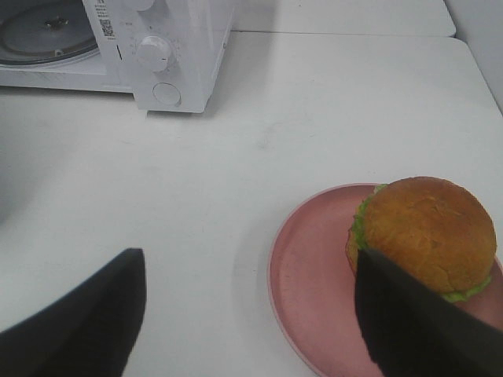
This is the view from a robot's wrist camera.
the burger L-R distance from jaws = 13.8 cm right.
range to the burger = 30.2 cm.
